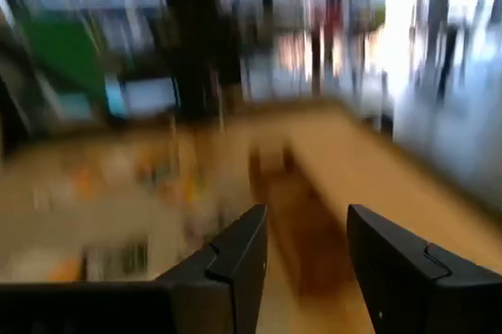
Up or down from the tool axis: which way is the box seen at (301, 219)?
Down.
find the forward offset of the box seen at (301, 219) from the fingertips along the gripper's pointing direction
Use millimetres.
Approximately 233mm.
